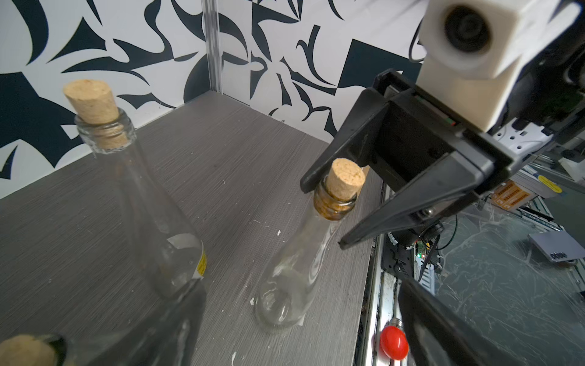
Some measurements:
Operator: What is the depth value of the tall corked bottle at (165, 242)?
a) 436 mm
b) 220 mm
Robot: b
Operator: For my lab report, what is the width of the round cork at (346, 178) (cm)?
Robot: 2.1 cm.
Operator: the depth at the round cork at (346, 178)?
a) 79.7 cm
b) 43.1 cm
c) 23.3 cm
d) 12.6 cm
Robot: d
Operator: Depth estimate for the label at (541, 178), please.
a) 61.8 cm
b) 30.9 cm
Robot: a
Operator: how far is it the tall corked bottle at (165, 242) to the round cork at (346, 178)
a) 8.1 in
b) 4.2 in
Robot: a
